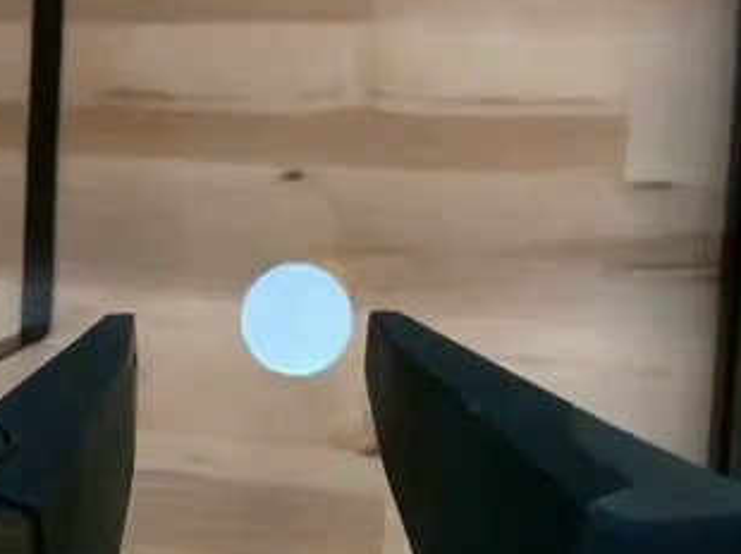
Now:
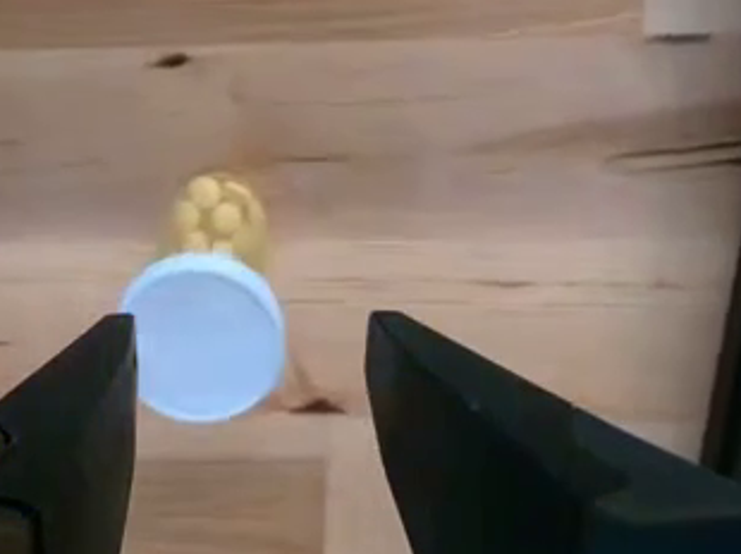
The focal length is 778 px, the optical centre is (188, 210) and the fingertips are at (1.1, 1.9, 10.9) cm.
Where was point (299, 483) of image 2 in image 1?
[359, 519]
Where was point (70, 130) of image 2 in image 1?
[217, 217]
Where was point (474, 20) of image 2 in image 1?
[503, 162]
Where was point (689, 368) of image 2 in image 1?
[683, 443]
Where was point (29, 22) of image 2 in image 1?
[199, 143]
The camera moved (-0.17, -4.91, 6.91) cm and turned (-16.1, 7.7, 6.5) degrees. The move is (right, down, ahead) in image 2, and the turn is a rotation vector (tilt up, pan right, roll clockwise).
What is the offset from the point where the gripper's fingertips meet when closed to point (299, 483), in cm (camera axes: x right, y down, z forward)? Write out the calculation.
Same point in image 1: (359, 519)
Lens distortion: small
With the camera's turn undone = (359, 519) rotated by (16.1, -7.7, -6.5) degrees = (263, 269)
Disparity in y = 269 − 483 = -214 px
Pixels from centre = 269 − 210 = 59 px
Depth = (focal length × move down − pixels from centre × move ahead) ÷ disparity = (778 × (-4.91) − 59 × 6.91) ÷ (-214) = (-3819.98 − 407.69) ÷ (-214) = -4227.67 ÷ (-214) = 19.8 cm
Right of the camera = (x − centre x) × depth ÷ focal length = (299 − 188) × 19.8 ÷ 778 = 2.8 cm
Down from the camera = (y − centre y) × depth ÷ focal length = (483 − 210) × 19.8 ÷ 778 = 6.9 cm
From the fingertips = (right, down, depth) − fingertips = (2.8, 6.9, 19.8) − (1.1, 1.9, 10.9) = (1.7, 5.0, 8.9) cm
Between the fingers? no
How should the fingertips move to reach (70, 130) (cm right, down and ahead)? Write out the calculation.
Same point in image 1: (217, 217)
Lens distortion: small
With the camera's turn undone = (217, 217) rotated by (16.1, -7.7, -6.5) degrees = (99, -5)
Disparity in y = -5 − 130 = -135 px
Pixels from centre = -5 − 210 = -215 px
Depth = (focal length × move down − pixels from centre × move ahead) ÷ disparity = (778 × (-4.91) − (-215) × 6.91) ÷ (-135) = (-3819.98 − (-1485.65)) ÷ (-135) = -2334.33 ÷ (-135) = 17.3 cm
Right of the camera = (x − centre x) × depth ÷ focal length = (70 − 188) × 17.3 ÷ 778 = -2.6 cm
Down from the camera = (y − centre y) × depth ÷ focal length = (130 − 210) × 17.3 ÷ 778 = -1.8 cm
From the fingertips = (right, down, depth) − fingertips = (-2.6, -1.8, 17.3) − (1.1, 1.9, 10.9) = (-3.7, -3.7, 6.4) cm
Between the fingers? no
